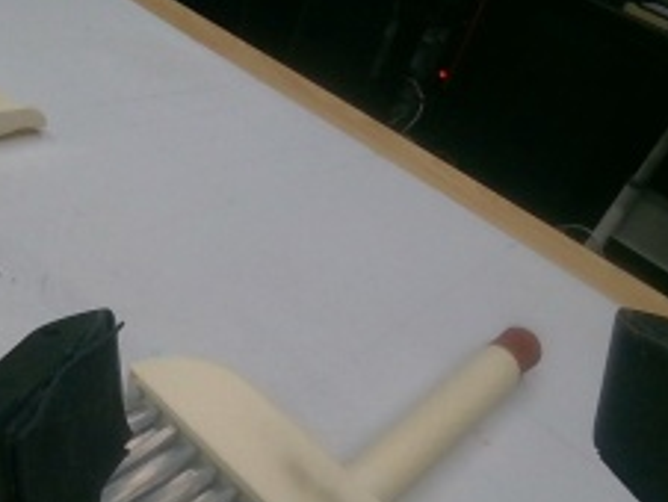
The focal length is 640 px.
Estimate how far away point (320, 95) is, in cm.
56.5
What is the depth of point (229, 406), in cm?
21.5
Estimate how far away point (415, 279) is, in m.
0.352
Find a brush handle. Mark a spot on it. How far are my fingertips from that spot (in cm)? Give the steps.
Where the fingertips would meet: at (359, 376), depth ≈ 11.2 cm
Brush handle: at (465, 397), depth ≈ 25.9 cm
Forward = object depth - fingertip depth = 25.9 - 11.2 = 14.7 cm
Right of the fingertips ≈ 5.5 cm
Down from the fingertips ≈ 1.9 cm
Total distance = √(forward² + right² + down²) = √(14.7² + 5.5² + 1.9²) = 15.8 cm
